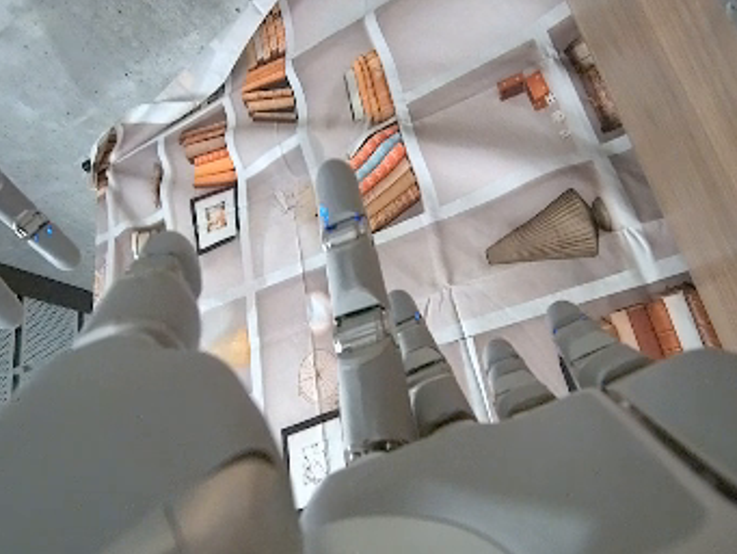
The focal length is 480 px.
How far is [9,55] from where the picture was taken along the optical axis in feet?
3.059

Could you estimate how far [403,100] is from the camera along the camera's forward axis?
0.717 metres

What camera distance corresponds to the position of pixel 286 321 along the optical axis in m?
0.679

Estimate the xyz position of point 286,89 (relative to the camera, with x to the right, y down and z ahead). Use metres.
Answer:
(-0.140, -0.289, 0.834)

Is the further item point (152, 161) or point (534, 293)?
point (152, 161)

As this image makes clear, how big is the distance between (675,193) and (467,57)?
1.154ft

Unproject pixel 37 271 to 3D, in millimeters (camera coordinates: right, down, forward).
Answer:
(-1065, -13, 1545)

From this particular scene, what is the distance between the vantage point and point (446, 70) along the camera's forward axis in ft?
2.306

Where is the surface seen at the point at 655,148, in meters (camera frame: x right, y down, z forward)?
(0.271, -0.110, 0.462)

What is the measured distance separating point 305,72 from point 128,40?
15.50 inches

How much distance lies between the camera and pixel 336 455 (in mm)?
581

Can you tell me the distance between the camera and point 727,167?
33.2 cm

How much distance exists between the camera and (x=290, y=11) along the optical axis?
87.2 cm

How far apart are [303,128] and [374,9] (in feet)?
0.661

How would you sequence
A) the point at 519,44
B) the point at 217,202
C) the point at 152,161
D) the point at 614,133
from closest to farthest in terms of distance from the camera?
1. the point at 614,133
2. the point at 519,44
3. the point at 217,202
4. the point at 152,161

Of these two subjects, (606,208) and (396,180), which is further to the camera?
(396,180)

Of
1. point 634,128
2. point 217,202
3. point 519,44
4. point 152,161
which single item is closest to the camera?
point 634,128

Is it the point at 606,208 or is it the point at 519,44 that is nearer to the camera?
the point at 606,208

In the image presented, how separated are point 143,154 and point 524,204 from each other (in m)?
0.754

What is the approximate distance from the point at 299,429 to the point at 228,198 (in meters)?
0.396

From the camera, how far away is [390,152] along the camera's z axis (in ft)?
2.260

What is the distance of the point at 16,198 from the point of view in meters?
0.240

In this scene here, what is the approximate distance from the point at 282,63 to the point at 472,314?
1.796 feet
